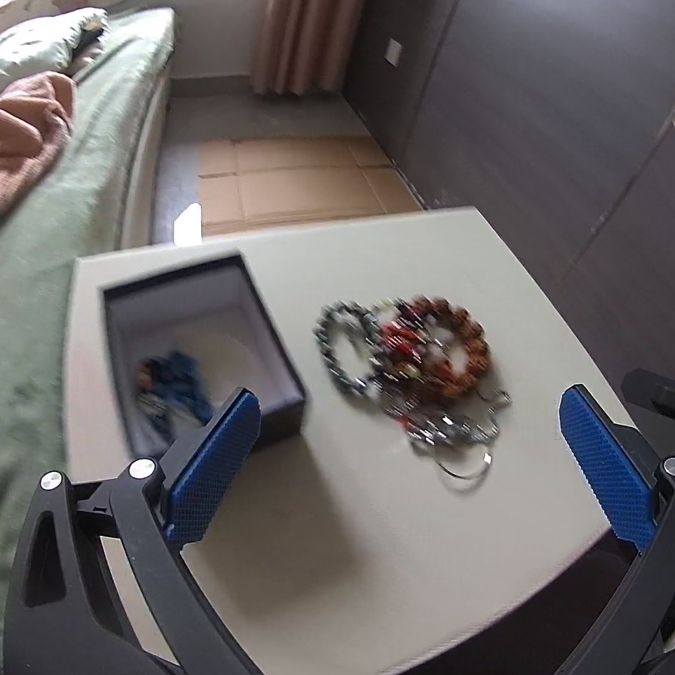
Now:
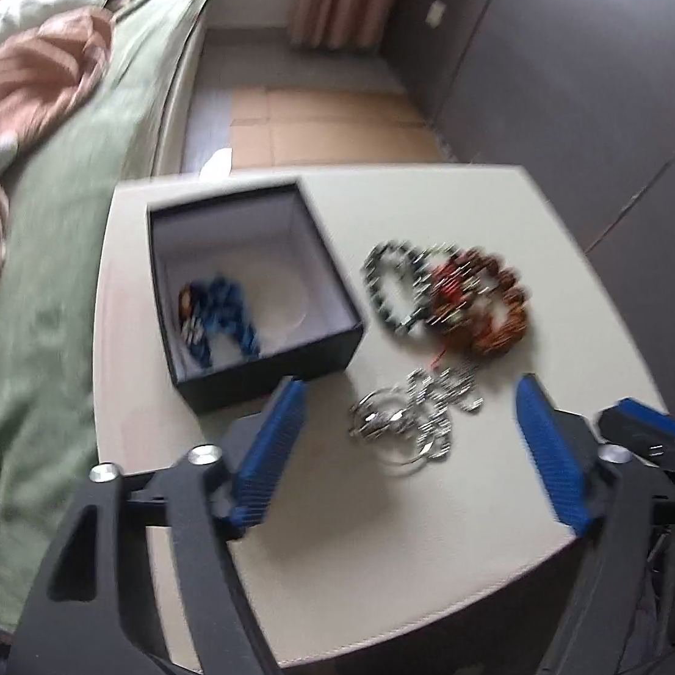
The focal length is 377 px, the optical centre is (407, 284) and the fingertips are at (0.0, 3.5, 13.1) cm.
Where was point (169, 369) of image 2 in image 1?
[129, 442]
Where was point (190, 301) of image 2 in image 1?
[148, 375]
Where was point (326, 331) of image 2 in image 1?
[280, 400]
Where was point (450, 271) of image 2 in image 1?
[400, 326]
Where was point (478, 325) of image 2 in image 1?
[437, 373]
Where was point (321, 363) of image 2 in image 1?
[274, 431]
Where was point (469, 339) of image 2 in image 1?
[428, 389]
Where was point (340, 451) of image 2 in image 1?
[302, 511]
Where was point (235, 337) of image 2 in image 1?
[191, 409]
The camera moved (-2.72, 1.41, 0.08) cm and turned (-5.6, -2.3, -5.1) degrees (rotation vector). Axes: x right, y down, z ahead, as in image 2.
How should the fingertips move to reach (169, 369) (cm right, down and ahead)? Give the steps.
Match in image 1: (129, 442)
Lens distortion: too large to triangulate
Depth ~ 14.5 cm
Right of the camera ~ -11.0 cm
Down from the camera ~ 3.9 cm
Offset = (right, down, depth) - fingertips = (-11.0, 3.9, 14.5) - (0.0, 3.5, 13.1) = (-11.0, 0.4, 1.4) cm
Would the fingertips close on that exact spot? no
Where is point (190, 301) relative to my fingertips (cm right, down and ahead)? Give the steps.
Match in image 1: (148, 375)
Lens distortion: too large to triangulate
Depth ~ 20.3 cm
Right of the camera ~ -13.3 cm
Down from the camera ~ 1.0 cm
Offset = (right, down, depth) - fingertips = (-13.3, 1.0, 20.3) - (0.0, 3.5, 13.1) = (-13.3, -2.5, 7.2) cm
Would the fingertips close on that exact spot? no
